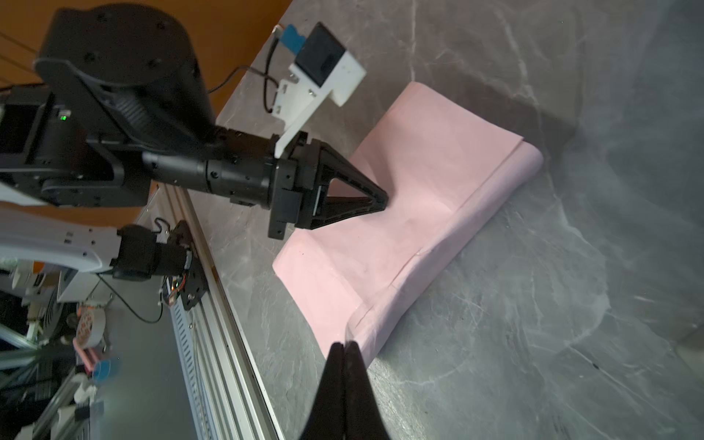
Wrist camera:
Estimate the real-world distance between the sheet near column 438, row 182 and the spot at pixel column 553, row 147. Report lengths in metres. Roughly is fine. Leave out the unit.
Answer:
0.14
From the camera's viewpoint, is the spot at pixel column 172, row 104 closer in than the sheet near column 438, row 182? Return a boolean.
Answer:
True
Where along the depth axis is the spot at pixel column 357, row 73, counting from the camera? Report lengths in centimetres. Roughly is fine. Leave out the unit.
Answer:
18
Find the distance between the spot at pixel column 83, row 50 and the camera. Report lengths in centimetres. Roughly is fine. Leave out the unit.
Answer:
12
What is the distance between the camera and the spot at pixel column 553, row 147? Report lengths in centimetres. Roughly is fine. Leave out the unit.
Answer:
25
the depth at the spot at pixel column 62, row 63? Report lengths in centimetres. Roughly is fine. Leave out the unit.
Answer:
12
